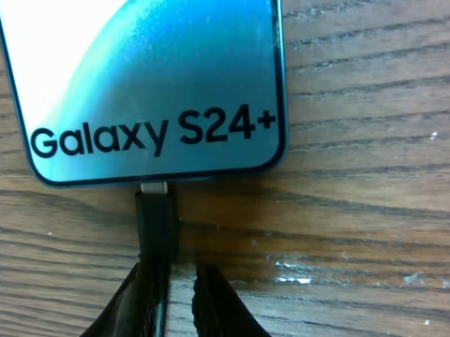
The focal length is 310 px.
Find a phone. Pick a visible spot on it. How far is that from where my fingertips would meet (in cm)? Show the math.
Where the fingertips would meet: pixel (183, 278), depth: about 9.5 cm
Phone: pixel (147, 83), depth: about 8.1 cm
Forward = object depth - fingertip depth = 8.1 - 9.5 = -1.4 cm
Right of the fingertips: about -0.9 cm
Down from the fingertips: about -5.7 cm
Straight-line distance = sqrt(forward^2 + right^2 + down^2) = sqrt((-1.4)^2 + (-0.9)^2 + (-5.7)^2) = 5.9 cm
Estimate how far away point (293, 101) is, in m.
0.083
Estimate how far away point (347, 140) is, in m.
0.083
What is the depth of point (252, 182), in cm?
8.9
